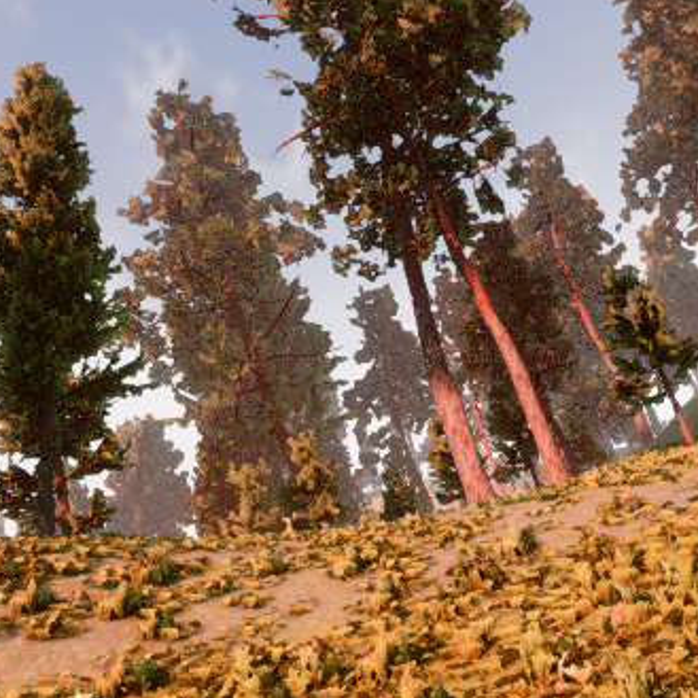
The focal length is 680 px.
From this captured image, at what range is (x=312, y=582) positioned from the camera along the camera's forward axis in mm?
11960

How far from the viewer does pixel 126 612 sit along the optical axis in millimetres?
11348

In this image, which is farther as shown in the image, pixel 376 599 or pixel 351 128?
pixel 351 128

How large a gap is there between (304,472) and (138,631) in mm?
25183

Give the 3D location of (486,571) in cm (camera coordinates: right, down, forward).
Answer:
(207, 327, 989)

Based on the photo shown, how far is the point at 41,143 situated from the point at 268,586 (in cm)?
1761

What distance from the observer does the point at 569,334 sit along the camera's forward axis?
66.7 metres

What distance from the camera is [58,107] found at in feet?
79.2

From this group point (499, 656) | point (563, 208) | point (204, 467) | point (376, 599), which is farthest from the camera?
point (563, 208)

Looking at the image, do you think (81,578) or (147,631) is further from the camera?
(81,578)

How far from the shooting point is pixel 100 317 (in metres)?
21.2

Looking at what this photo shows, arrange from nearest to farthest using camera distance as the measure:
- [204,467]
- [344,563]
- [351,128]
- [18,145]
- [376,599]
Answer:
[376,599], [344,563], [18,145], [351,128], [204,467]

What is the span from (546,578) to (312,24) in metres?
26.0

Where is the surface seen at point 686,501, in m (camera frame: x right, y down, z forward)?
(5.78, 2.60, 11.03)

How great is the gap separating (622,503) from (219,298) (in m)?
63.4

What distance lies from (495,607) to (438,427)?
1042 inches

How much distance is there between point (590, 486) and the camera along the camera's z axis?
14.7 m

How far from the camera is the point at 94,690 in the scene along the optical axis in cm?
837

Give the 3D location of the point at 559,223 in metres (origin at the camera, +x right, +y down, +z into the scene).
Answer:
(23.19, -13.75, 71.71)

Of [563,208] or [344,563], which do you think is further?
[563,208]

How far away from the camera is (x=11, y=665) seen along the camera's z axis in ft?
32.3

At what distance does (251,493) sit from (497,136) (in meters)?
31.1

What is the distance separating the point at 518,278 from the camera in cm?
4810
